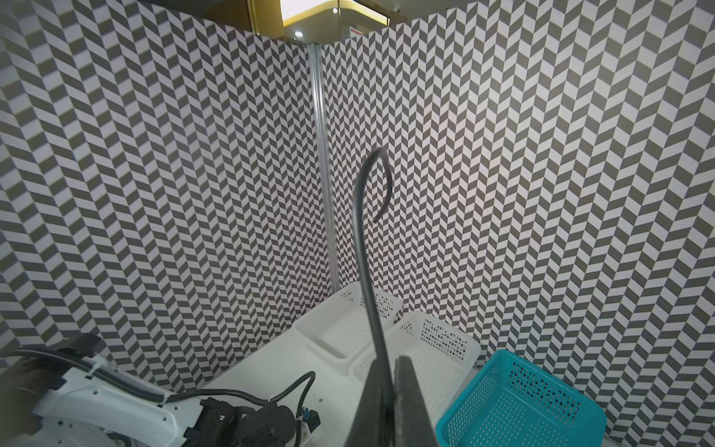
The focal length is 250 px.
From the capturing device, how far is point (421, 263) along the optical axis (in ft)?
2.740

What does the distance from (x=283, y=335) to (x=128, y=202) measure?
2.124 feet

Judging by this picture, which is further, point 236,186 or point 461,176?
point 236,186

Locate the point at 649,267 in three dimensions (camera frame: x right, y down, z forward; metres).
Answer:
(0.526, 0.067, 0.480)

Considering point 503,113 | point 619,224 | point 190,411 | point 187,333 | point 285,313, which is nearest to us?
point 190,411

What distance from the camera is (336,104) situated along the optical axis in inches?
34.52

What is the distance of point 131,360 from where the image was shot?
0.656 meters

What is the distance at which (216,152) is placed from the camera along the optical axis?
71.3 cm

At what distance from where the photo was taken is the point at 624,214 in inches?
19.01

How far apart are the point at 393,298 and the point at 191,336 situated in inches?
25.96

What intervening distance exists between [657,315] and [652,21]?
0.499 meters

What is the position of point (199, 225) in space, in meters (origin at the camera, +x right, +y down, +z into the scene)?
(-0.512, -0.011, 0.715)

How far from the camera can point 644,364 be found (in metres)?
0.523

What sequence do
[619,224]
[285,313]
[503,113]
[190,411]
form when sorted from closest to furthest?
[190,411] < [619,224] < [503,113] < [285,313]

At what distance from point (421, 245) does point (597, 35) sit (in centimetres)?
58.4

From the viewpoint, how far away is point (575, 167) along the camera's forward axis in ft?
1.687

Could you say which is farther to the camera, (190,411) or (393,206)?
(393,206)

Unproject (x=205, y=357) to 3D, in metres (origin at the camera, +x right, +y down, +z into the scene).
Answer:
(-0.554, 0.385, 0.799)

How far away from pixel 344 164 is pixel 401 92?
0.319m

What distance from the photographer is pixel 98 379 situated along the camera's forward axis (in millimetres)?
346

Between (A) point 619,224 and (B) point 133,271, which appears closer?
(A) point 619,224

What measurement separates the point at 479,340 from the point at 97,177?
104.5cm

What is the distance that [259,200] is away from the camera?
2.734 ft
